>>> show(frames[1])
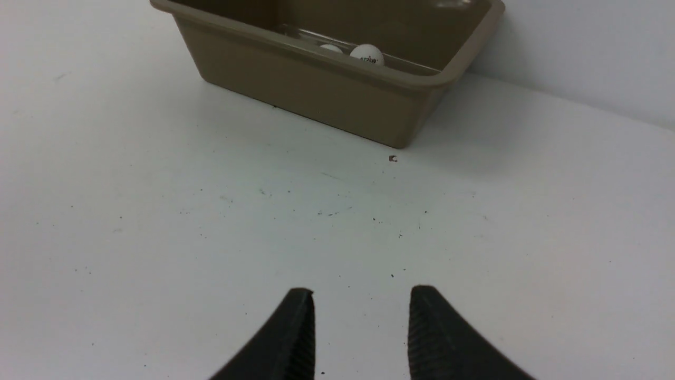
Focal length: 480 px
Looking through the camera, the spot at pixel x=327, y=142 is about 0.466 m away.
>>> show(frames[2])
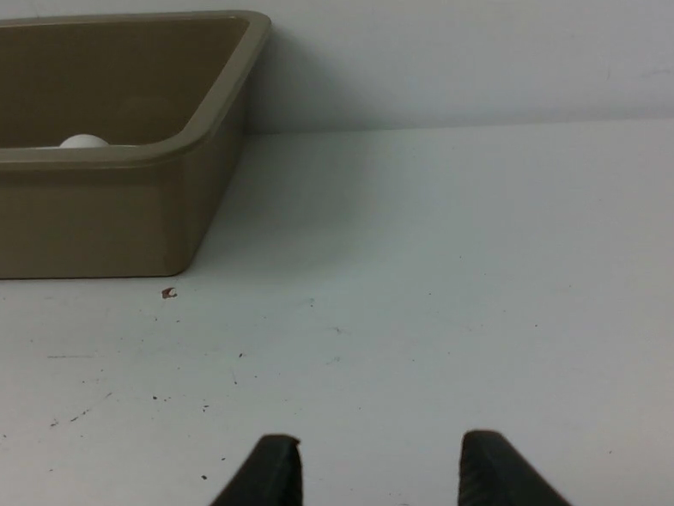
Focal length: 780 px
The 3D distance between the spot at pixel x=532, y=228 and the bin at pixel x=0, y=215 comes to 0.295 m.
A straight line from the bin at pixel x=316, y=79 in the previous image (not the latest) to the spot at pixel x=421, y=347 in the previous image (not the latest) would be 0.364 m long.
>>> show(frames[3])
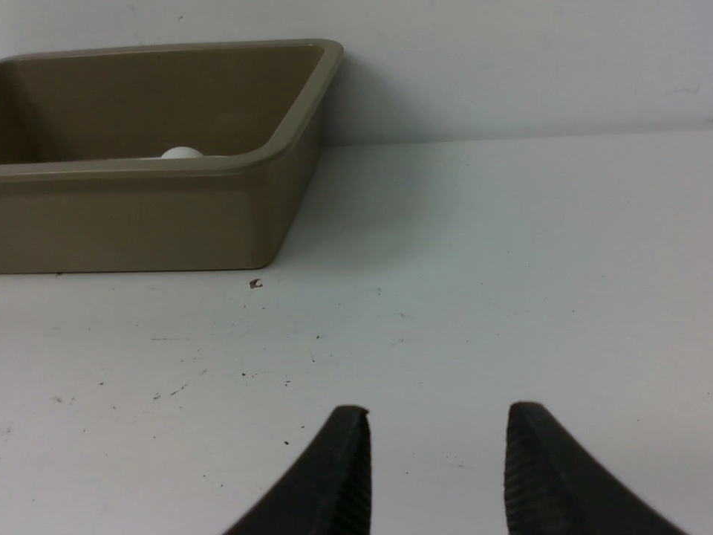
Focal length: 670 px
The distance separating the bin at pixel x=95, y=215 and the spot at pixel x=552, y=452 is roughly 0.384 m.
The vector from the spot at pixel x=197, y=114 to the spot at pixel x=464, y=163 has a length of 0.230 m.
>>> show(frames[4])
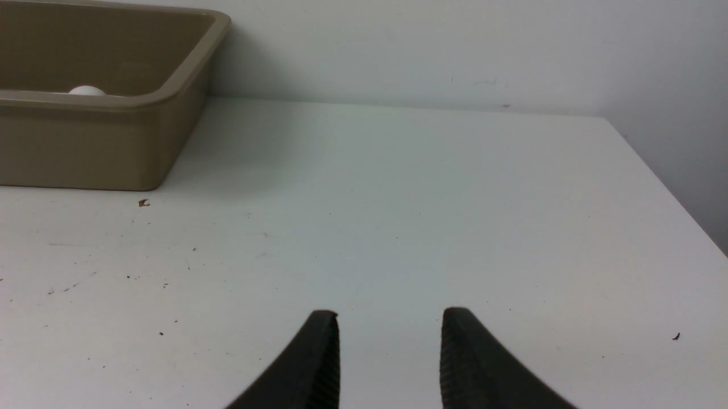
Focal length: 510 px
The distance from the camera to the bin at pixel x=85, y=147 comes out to 0.378 m.
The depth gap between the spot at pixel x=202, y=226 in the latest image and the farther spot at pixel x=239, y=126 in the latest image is 0.133 m.
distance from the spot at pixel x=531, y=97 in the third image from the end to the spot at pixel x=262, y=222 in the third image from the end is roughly 0.227 m
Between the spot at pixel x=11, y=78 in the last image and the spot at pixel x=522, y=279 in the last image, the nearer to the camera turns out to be the spot at pixel x=522, y=279 in the last image.
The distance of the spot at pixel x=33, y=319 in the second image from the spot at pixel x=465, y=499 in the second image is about 0.368 m.
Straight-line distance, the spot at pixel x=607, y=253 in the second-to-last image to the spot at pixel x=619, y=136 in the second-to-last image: 0.179 m.
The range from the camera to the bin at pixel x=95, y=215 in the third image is 0.424 m.
